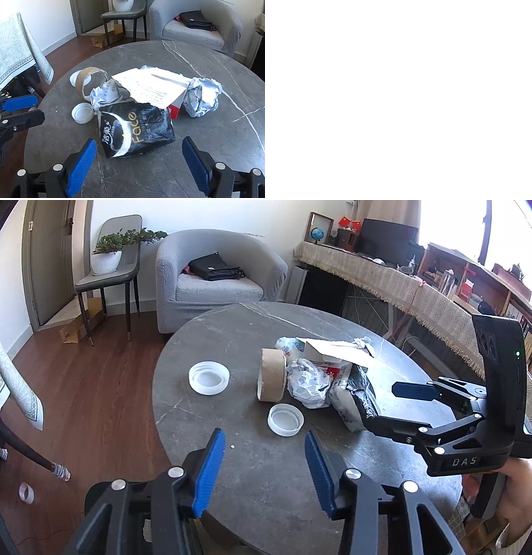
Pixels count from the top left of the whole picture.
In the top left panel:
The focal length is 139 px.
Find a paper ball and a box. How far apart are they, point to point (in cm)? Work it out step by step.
Paper ball: at (202, 96), depth: about 14.3 cm
Box: at (152, 87), depth: about 14.1 cm
Gap across the image: about 5.7 cm
Depth gap = 14.3 - 14.1 = 0.2 cm
Straight-line distance = sqrt(gap across the image^2 + depth gap^2) = sqrt(5.7^2 + 0.2^2) = 5.7 cm
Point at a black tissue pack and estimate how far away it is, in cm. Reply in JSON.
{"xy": [134, 130], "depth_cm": 13.1}
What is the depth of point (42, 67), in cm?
54.9
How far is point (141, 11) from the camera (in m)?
1.154
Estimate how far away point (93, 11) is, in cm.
206.8
